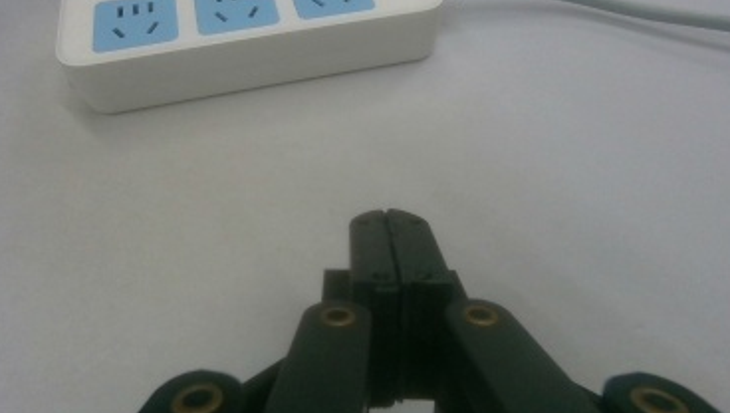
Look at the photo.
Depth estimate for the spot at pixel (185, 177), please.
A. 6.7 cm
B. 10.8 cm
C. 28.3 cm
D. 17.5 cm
D
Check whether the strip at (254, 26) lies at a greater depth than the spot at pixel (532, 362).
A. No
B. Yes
B
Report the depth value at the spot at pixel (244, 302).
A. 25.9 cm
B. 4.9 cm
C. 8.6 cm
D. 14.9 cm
D
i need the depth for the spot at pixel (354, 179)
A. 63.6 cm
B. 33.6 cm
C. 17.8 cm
C
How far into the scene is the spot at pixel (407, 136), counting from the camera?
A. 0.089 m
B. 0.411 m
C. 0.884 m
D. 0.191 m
D
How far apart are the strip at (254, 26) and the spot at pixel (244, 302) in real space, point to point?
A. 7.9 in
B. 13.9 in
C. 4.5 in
C
